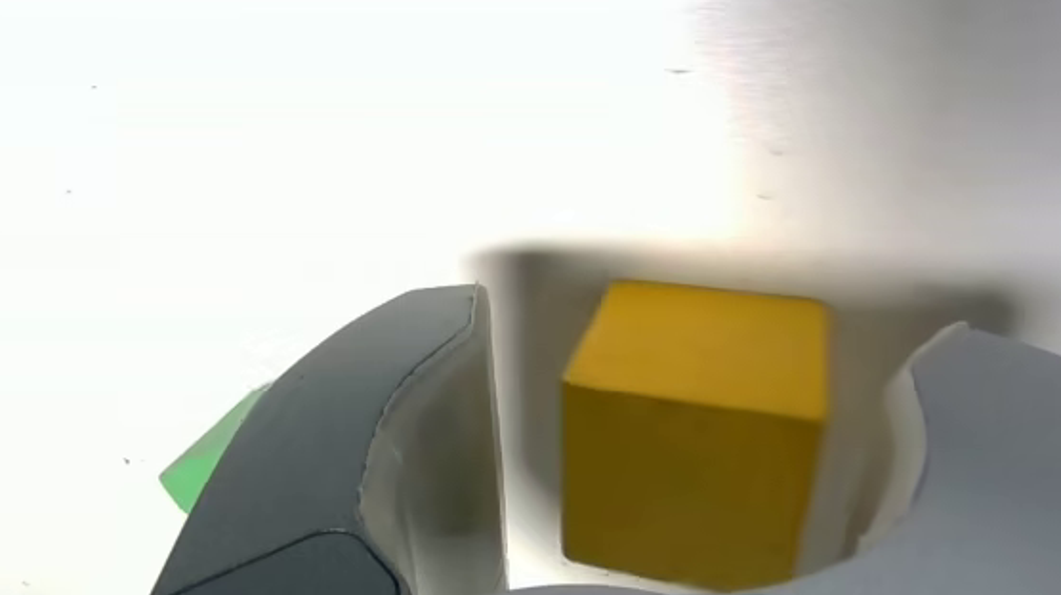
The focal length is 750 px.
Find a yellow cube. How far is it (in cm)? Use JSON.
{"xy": [697, 389], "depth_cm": 10.9}
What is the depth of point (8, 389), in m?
0.252
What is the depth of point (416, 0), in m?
0.135
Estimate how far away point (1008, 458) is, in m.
0.072
